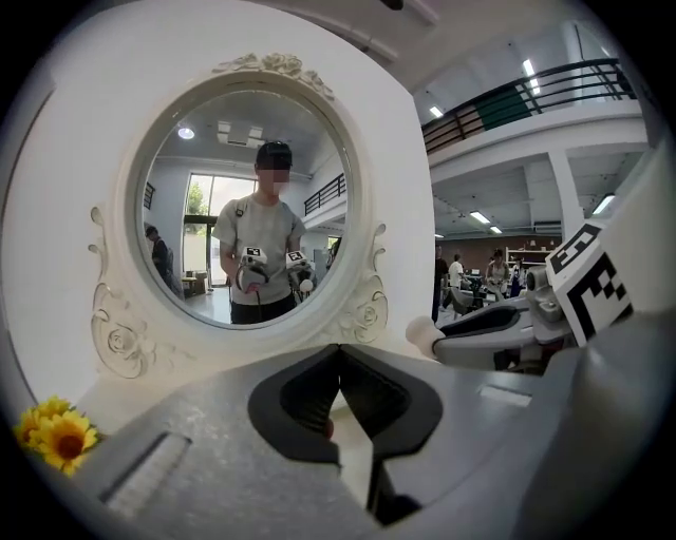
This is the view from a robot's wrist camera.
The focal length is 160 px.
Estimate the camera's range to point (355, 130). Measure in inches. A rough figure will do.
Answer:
13 inches
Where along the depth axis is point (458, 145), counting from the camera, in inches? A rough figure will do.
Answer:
67 inches
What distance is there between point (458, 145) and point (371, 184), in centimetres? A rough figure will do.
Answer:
279 centimetres
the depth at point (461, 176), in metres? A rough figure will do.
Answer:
1.97 metres
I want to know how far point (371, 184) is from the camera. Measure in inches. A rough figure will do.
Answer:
14 inches
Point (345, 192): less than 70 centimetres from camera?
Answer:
Yes
